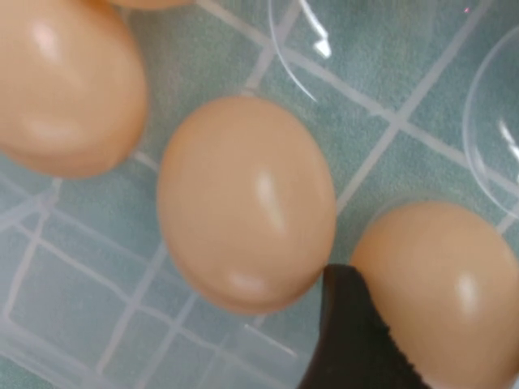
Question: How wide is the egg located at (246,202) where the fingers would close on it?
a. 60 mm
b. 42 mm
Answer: b. 42 mm

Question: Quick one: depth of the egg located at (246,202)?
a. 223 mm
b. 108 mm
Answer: b. 108 mm

